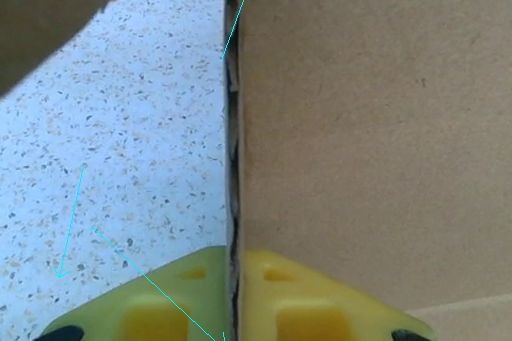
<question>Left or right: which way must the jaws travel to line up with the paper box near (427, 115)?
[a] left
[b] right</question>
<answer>b</answer>
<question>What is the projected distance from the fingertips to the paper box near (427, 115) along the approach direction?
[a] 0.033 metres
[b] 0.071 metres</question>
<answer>a</answer>
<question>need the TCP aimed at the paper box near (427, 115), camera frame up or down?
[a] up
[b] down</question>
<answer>a</answer>
